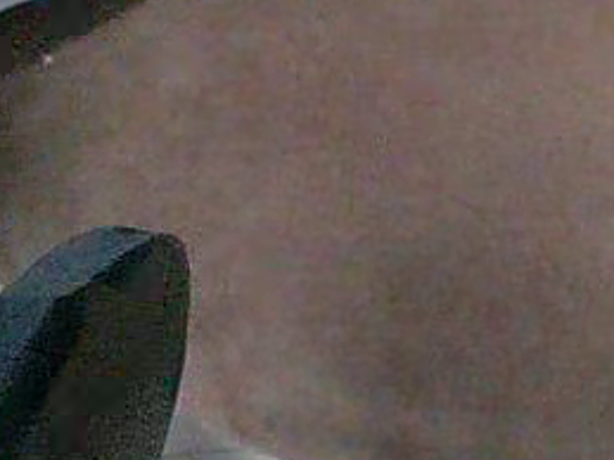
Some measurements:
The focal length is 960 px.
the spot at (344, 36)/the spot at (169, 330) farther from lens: The spot at (344, 36)
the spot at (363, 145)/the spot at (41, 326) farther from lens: The spot at (363, 145)
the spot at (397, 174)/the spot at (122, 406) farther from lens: The spot at (397, 174)
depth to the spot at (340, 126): 39.4 cm
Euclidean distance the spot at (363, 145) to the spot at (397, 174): 1.9 cm
